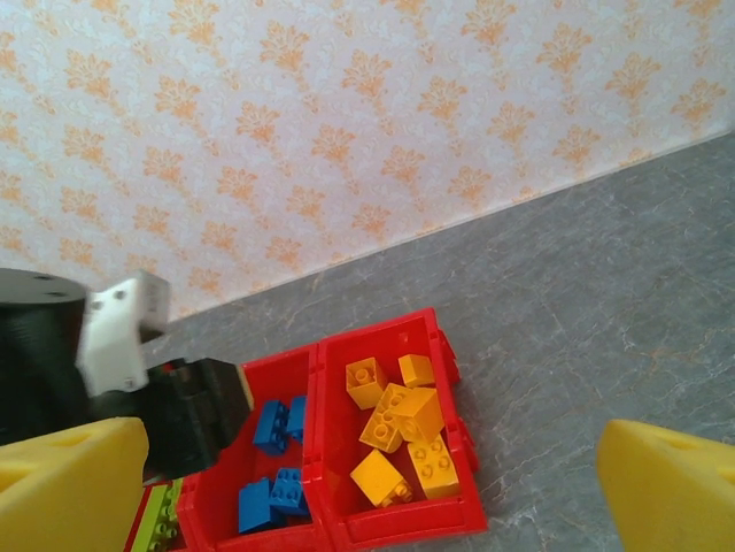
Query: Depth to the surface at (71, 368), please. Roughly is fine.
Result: 18 cm.
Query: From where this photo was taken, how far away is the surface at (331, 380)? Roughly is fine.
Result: 42 cm.
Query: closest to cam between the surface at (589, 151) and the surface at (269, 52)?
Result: The surface at (269, 52).
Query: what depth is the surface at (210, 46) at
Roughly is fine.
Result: 49 cm.
